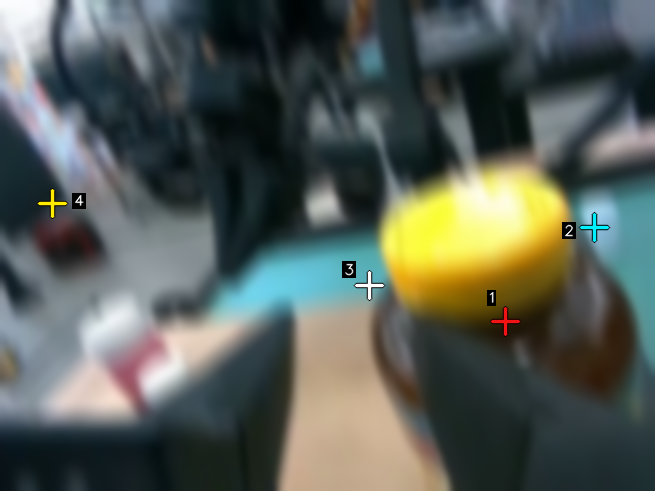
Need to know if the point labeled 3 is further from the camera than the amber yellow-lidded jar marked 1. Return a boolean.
true
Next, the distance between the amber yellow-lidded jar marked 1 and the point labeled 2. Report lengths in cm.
44.7 centimeters
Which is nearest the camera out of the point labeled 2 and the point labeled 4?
the point labeled 2
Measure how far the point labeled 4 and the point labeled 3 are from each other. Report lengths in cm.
496.9 centimeters
